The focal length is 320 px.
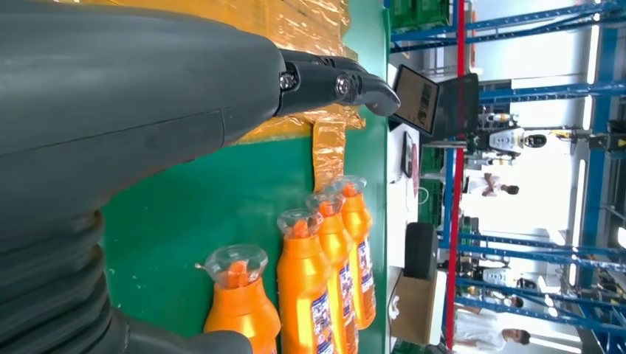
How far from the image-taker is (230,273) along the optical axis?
31.5cm

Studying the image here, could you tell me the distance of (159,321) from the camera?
0.926 ft

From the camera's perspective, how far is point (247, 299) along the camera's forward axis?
31.8 centimetres

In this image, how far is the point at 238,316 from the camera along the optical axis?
0.313 m
